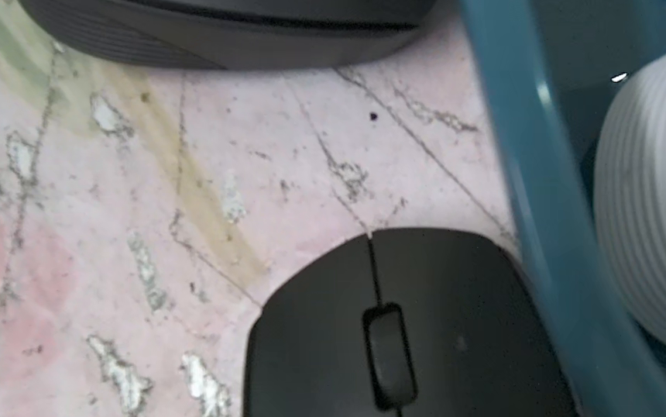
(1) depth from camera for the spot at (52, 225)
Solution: Roughly 0.133 metres
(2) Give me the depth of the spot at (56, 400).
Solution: Roughly 0.122 metres
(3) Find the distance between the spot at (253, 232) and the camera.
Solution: Roughly 0.121 metres
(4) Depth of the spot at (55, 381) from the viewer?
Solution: Roughly 0.123 metres
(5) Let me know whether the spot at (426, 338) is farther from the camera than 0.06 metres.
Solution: Yes
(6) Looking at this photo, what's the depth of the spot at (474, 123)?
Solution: Roughly 0.115 metres
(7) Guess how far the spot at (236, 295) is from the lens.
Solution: Roughly 0.118 metres
